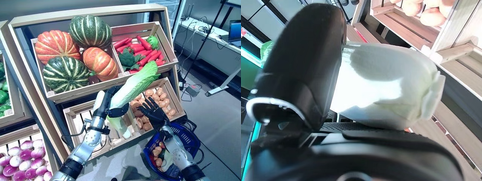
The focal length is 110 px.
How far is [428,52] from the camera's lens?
1.142 ft
